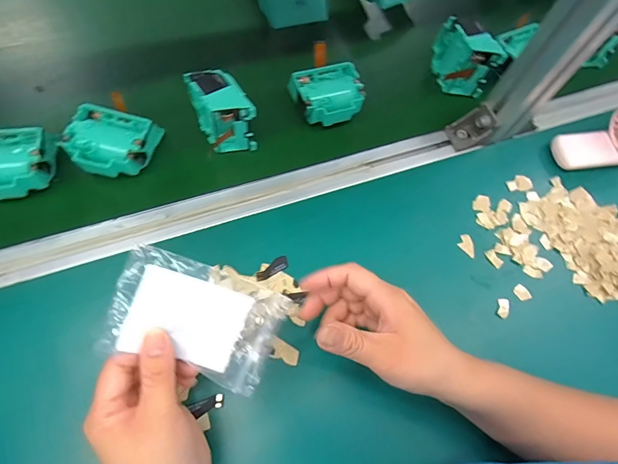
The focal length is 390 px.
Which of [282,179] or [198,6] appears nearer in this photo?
[282,179]

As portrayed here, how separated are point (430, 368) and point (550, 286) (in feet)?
0.715

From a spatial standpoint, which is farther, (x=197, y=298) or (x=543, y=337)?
(x=543, y=337)

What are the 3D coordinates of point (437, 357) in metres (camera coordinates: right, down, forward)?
(0.094, 0.092, 0.284)

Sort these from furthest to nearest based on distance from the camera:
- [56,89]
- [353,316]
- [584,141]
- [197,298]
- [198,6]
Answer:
[198,6] > [56,89] > [584,141] > [353,316] > [197,298]

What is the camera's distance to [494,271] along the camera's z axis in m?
0.414

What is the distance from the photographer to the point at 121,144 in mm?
398

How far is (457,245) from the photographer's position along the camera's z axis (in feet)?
1.386

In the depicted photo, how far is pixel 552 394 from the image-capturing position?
0.300m

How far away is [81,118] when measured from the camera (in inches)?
15.72

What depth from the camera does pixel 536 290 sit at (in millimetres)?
408

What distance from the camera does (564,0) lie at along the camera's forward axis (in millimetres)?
347

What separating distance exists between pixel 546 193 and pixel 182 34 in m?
0.537

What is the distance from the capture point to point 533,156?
47.4cm

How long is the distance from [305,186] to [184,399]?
0.795 feet

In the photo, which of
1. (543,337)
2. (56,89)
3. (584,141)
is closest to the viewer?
(543,337)

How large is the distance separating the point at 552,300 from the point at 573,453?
16.0cm

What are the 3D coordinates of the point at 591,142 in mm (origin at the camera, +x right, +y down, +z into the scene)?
(343, -109, 471)

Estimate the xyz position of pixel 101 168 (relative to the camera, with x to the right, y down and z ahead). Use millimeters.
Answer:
(-207, -63, 388)

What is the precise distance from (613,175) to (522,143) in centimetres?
11.4

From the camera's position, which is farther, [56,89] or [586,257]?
[56,89]

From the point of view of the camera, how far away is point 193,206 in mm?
413

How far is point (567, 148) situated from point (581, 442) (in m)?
0.320
